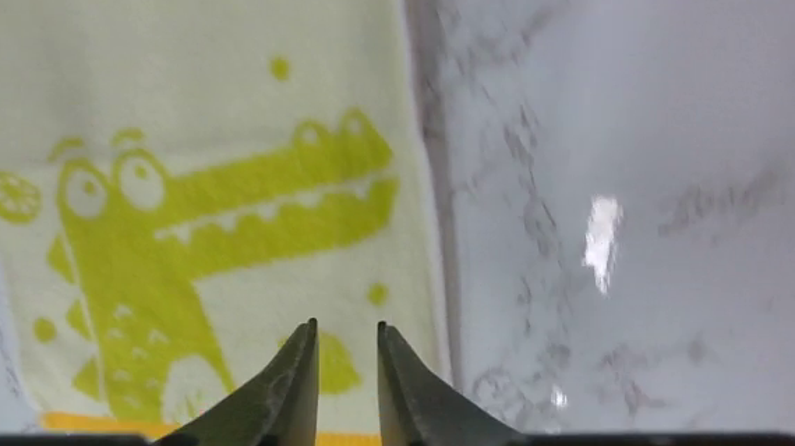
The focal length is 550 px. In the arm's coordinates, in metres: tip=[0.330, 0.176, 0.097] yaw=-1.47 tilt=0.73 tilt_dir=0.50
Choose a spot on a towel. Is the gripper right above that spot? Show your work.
Towel: pixel (177, 103)
Going straight down, the gripper lands at: (414, 273)
Error right in the image: about -0.108 m
Error up in the image: about 0.071 m
Image right, in the arm's axes = (cos(yaw), sin(yaw)) = (cos(-1.47), sin(-1.47)) = (0.101, -0.995)
Image up, in the arm's axes = (-sin(yaw), cos(yaw)) = (0.995, 0.101)
Move = error right * image right + error up * image up = -0.108 * (0.101, -0.995) + 0.071 * (0.995, 0.101) = (0.060, 0.115) m
Target = tip + move = (0.330, 0.176) + (0.060, 0.115) = (0.390, 0.291) m
Distance to move = sqrt(0.060^2 + 0.115^2) = 0.130 m
Lined up (within 0.02 m)? 0.130 >= 0.02, so no
